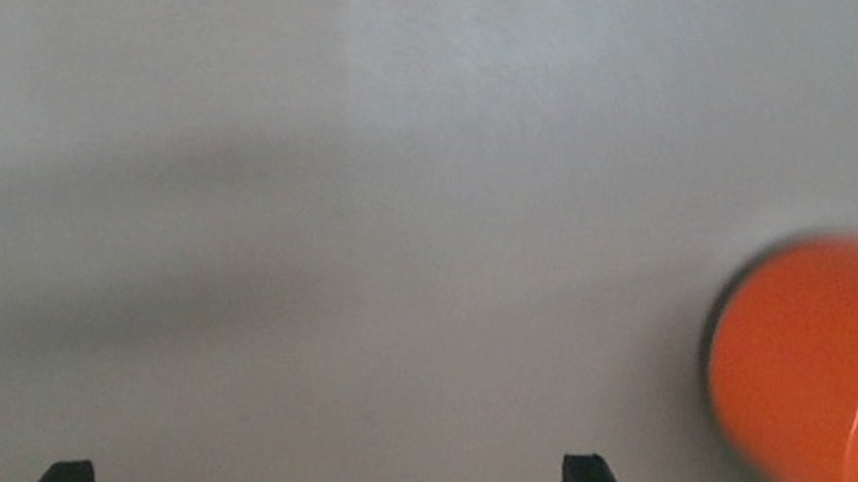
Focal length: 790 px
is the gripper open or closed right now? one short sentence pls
The gripper is open, with its two dark fingertips well apart.
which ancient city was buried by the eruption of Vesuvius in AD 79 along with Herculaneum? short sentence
Pompeii was buried along with Herculaneum.
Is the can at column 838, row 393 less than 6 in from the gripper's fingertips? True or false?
false
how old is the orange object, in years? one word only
Unknown
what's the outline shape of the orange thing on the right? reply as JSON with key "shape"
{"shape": "round"}
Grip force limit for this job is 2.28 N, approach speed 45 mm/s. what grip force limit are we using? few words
2.28 N
